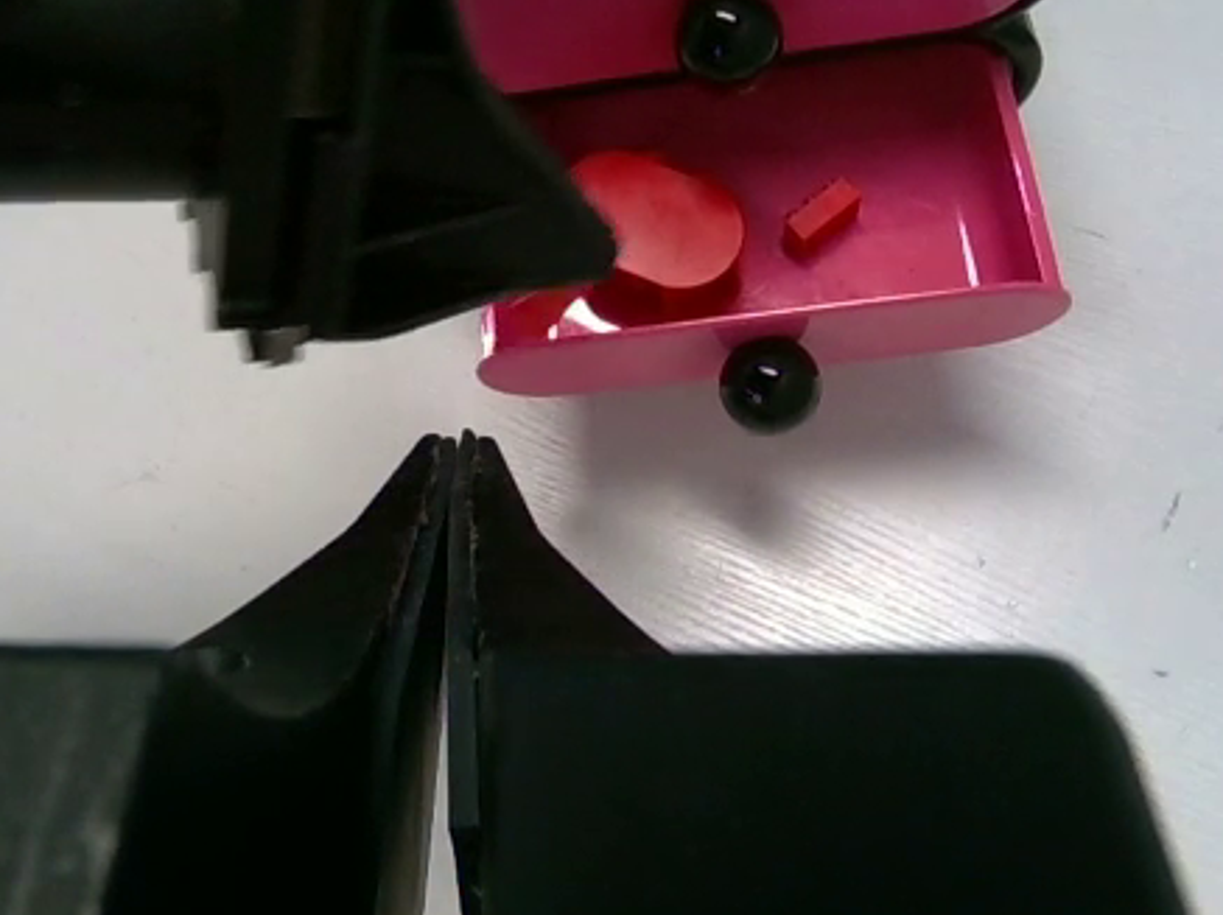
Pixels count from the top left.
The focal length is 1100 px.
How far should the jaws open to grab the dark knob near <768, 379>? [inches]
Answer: ~1.2 in
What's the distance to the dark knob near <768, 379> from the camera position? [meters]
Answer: ~0.323 m
